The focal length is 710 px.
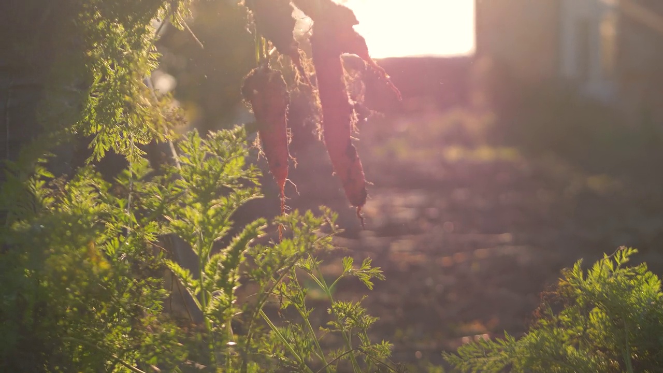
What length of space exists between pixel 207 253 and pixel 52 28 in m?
0.75

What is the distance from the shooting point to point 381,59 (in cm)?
261

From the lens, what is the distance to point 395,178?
41.8 feet

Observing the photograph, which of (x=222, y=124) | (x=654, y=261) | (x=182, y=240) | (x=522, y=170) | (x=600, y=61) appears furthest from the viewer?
(x=600, y=61)

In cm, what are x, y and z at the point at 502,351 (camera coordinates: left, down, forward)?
(-45, 44, 189)

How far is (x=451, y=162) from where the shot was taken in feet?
46.9

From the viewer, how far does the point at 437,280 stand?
616cm

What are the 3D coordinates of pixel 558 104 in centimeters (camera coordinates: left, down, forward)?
(-532, -192, 1670)

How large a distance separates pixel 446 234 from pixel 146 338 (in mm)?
6772

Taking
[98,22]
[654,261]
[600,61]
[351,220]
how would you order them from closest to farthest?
[98,22]
[654,261]
[351,220]
[600,61]

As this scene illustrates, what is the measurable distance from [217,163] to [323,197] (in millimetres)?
7975

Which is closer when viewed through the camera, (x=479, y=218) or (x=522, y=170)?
(x=479, y=218)

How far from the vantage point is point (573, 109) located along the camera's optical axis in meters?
16.4

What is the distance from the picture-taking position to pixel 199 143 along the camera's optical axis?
175 centimetres

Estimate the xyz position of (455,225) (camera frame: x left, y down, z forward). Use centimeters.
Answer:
(-147, 47, 849)

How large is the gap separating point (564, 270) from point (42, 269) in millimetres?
1305

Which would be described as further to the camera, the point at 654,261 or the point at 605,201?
the point at 605,201

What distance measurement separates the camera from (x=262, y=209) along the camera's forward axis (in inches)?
139

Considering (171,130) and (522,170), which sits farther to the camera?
(522,170)

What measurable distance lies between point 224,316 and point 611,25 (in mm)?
19739

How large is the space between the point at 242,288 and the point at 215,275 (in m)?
2.86

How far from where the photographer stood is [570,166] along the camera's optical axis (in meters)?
12.9

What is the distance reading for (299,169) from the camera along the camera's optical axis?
8.08m
